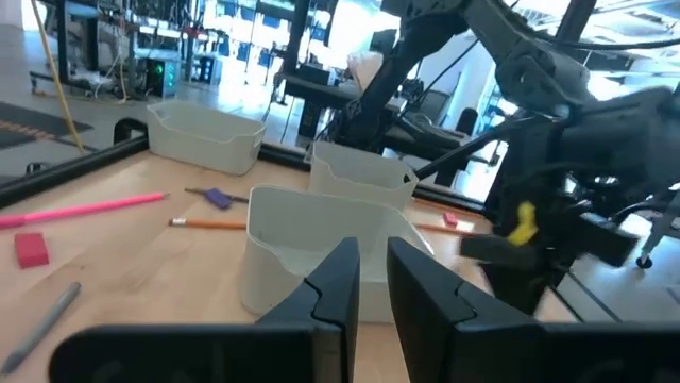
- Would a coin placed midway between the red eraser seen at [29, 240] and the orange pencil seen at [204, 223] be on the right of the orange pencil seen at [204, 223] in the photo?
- No.
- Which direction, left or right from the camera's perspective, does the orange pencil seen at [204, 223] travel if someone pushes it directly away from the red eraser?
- Right.
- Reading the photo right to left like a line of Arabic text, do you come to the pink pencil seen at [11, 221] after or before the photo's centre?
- After.
